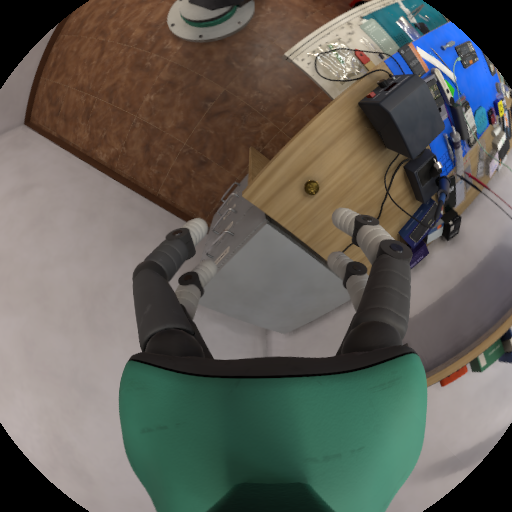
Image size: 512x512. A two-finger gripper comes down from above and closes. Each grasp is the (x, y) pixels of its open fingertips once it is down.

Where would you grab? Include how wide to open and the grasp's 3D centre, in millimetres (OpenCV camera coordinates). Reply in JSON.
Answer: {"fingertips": [[301, 192], [320, 179]], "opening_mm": 56, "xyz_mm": [125, -160, 386]}

